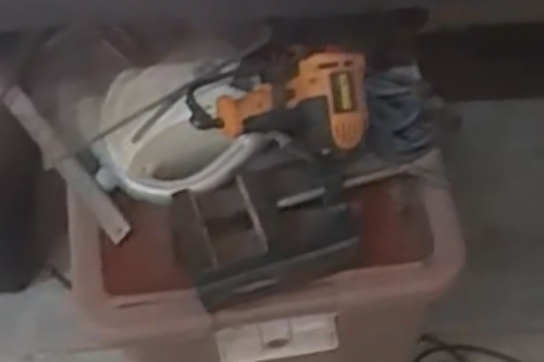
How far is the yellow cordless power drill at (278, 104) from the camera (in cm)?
104.0
